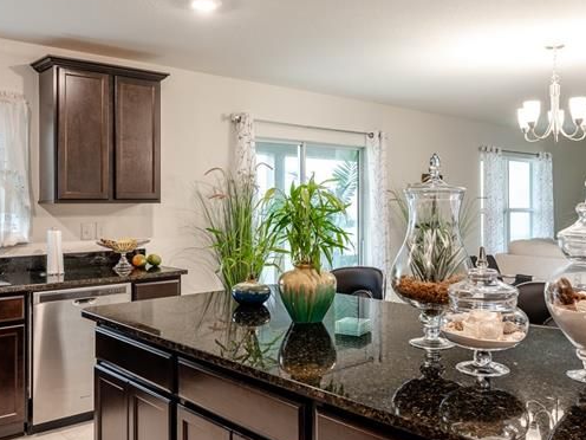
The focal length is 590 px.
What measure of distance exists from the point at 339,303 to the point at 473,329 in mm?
1351

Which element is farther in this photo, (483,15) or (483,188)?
(483,188)

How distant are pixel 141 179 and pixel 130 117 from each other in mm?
433

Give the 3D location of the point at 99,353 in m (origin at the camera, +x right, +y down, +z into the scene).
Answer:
(-0.81, 0.56, 2.57)

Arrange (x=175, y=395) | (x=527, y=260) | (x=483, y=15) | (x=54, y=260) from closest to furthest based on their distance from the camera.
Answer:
(x=175, y=395), (x=483, y=15), (x=54, y=260), (x=527, y=260)

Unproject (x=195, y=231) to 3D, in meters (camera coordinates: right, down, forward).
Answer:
(-0.79, 0.09, 4.92)

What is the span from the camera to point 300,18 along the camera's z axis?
3469mm

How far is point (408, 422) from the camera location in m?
1.24

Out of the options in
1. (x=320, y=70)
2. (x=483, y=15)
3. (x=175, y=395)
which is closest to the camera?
(x=175, y=395)

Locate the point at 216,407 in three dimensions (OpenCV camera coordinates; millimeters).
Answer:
(-233, 584, 1879)

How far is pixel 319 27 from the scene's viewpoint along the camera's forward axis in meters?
3.64

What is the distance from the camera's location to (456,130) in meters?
7.30

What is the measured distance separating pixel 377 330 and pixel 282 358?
0.51 m

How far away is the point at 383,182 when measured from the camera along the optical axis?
20.5 feet

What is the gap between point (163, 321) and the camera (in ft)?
7.67

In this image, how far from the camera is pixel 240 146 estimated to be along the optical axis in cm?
511

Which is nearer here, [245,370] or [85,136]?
[245,370]

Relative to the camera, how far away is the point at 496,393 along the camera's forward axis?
4.58 ft

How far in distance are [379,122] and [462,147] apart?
1561 millimetres

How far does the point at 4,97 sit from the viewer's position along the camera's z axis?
4001mm

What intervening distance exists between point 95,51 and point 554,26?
122 inches

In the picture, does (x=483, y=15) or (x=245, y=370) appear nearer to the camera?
(x=245, y=370)

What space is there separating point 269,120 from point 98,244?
1920 millimetres
